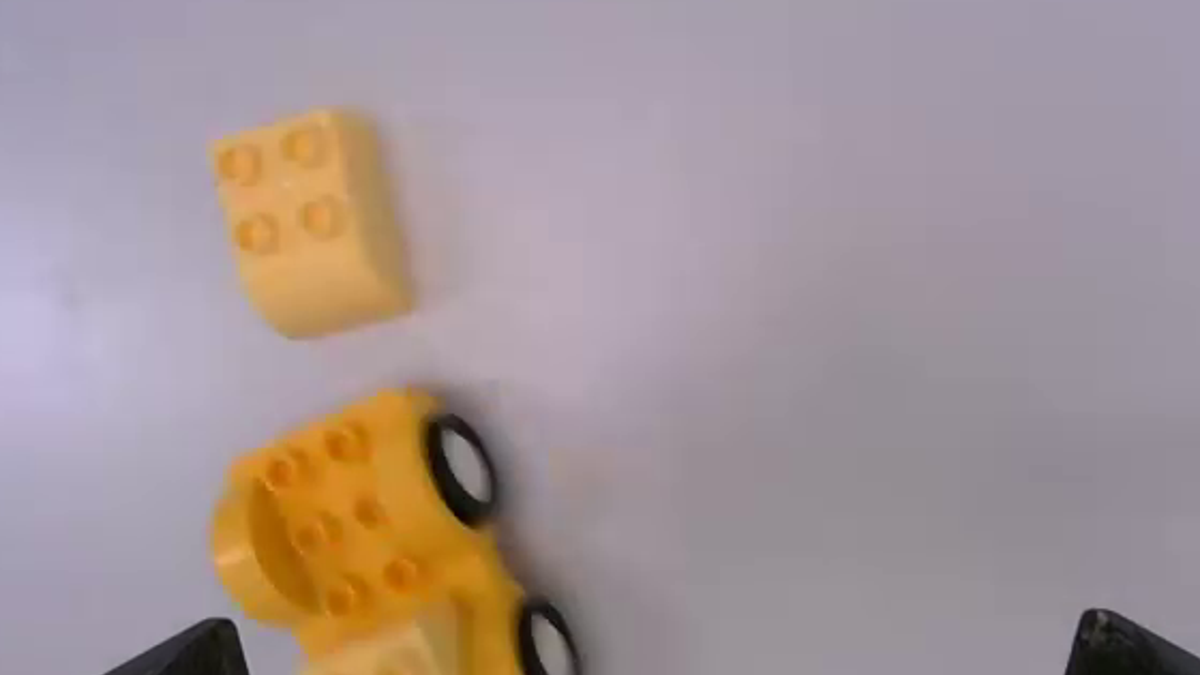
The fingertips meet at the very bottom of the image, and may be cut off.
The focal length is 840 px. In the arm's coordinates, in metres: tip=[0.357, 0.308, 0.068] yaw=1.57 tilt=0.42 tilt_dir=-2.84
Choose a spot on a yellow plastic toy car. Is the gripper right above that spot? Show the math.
Yellow plastic toy car: at (376, 517)
Spot straight below the gripper: (719, 478)
Offset right in the picture ≈ -0.076 m
Offset up in the picture ≈ -0.006 m
Picture right, in the arm's axes = (cos(yaw), sin(yaw)) = (cos(1.57), sin(1.57)) = (0.001, 1.000)
Picture up, in the arm's axes = (-sin(yaw), cos(yaw)) = (-1.000, 0.001)
Move = offset right × picture right + offset up × picture up = -0.076 × (0.001, 1.000) + (-0.006) × (-1.000, 0.001) = (0.006, -0.076) m
Goal = tip + move = (0.357, 0.308) + (0.006, -0.076) = (0.363, 0.232) m
Length of the move = √(0.006² + (-0.076)²) = 0.076 m
Lined up (within 0.02 m)? 0.076 ≥ 0.02, so no
